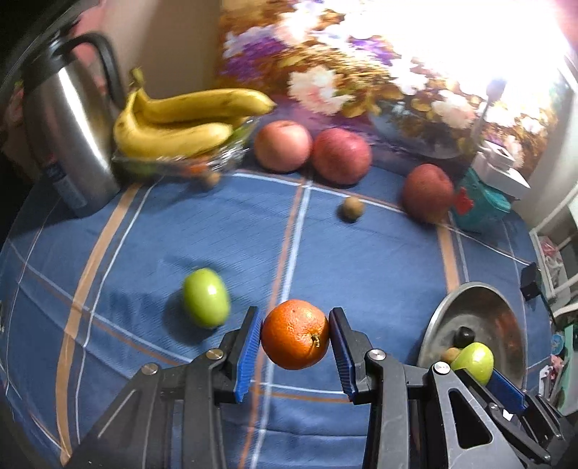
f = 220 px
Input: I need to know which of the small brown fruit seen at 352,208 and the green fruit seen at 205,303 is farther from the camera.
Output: small brown fruit
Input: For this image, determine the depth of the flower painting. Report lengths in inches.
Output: 8.0
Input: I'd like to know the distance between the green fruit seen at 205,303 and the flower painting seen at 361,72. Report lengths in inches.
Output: 12.4
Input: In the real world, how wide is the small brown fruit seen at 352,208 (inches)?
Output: 1.0
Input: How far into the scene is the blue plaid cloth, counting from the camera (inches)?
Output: 9.0
